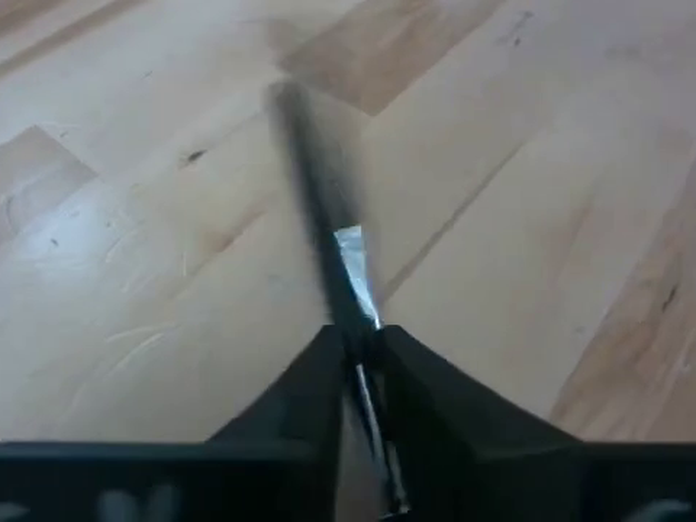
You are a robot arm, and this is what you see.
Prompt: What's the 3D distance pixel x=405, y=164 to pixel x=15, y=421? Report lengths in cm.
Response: Just about 10.1 centimeters.

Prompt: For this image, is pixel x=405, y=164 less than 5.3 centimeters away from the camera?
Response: nope

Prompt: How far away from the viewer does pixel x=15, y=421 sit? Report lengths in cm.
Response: It's about 8.8 centimeters away.

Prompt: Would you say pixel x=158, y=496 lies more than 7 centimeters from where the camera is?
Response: nope

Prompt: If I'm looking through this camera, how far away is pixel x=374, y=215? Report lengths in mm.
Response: 108 millimeters, roughly.

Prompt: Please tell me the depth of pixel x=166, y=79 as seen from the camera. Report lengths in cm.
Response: Around 13.5 centimeters.

